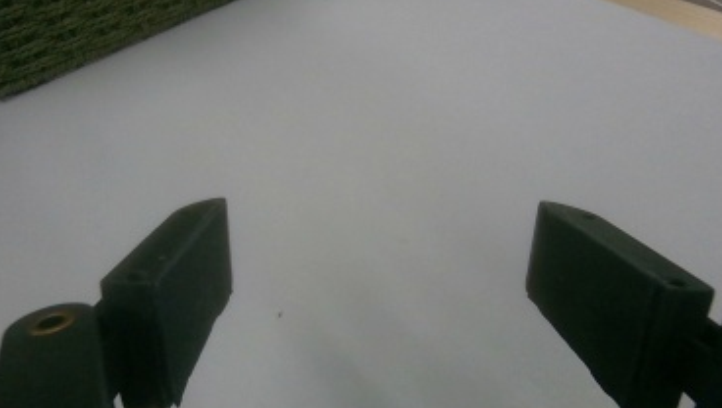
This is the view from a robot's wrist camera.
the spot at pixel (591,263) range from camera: 8 centimeters
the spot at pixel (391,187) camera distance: 24 centimeters
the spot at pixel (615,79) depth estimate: 30 centimeters
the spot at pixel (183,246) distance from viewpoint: 8 centimeters
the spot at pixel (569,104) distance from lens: 28 centimeters
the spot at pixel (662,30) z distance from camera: 34 centimeters
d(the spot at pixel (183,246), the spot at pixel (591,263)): 7 centimeters
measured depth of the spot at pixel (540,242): 10 centimeters
